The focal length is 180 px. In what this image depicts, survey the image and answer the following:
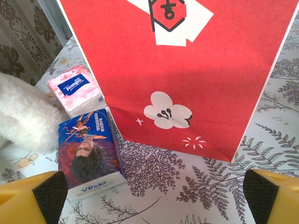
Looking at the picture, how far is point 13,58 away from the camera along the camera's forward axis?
1.050 feet

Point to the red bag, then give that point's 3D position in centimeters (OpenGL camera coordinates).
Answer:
[186, 70], at (2.0, 2.4, -10.2)

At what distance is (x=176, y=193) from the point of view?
154 millimetres

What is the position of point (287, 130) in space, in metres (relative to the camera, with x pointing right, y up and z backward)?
(0.135, -0.017, -0.178)

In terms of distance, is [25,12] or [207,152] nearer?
[207,152]

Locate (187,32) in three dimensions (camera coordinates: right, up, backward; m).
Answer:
(0.017, 0.038, -0.086)

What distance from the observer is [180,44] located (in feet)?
0.30

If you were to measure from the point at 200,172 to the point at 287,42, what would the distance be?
24.4 centimetres

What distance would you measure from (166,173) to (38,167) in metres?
0.13

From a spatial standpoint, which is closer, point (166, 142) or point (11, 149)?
point (166, 142)

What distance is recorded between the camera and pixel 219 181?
6.14 inches

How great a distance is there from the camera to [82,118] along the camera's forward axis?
184mm

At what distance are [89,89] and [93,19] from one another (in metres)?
0.13

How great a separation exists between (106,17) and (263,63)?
81 millimetres

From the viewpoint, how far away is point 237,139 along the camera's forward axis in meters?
0.13

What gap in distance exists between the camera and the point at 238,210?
5.51 inches

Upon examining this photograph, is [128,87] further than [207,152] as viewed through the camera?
No

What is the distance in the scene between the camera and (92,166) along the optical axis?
15.0cm
